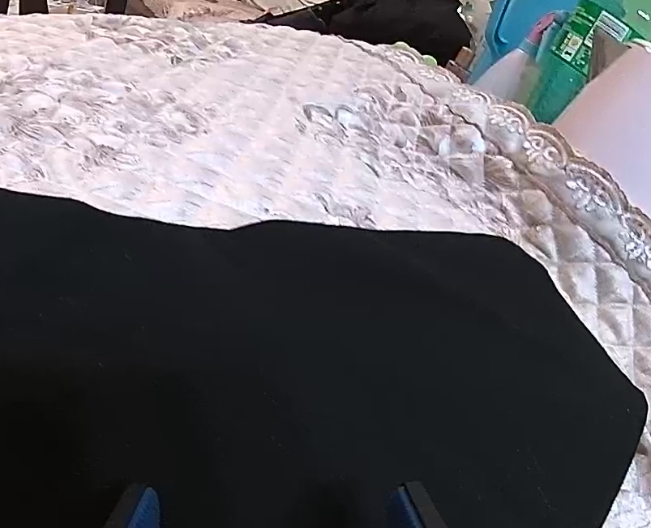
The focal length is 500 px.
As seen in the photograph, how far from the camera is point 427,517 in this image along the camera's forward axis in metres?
0.09

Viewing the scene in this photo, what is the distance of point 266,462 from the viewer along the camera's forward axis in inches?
5.24

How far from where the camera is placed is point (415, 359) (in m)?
0.19

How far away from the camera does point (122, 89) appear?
30.8 cm

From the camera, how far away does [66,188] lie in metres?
0.21

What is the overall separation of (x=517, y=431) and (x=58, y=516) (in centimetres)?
17.4

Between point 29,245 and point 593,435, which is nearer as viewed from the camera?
point 29,245

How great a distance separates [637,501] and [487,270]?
155mm

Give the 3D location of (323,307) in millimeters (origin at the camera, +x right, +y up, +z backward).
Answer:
(-1, -17, -193)

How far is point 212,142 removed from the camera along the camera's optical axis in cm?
28.9

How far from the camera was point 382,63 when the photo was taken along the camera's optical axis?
47.6 cm

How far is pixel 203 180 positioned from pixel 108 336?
0.430ft

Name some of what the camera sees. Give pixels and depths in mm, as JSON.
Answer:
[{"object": "blue jug", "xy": [547, 0], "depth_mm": 561}, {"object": "green bottle", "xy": [604, 24], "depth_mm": 376}]

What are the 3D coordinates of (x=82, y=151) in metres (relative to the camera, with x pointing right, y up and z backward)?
(-0.123, 0.063, -0.233)

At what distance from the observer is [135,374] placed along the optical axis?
13.4 cm

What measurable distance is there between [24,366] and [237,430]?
0.07m

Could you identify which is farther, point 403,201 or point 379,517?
point 403,201

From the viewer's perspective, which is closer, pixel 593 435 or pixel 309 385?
pixel 309 385
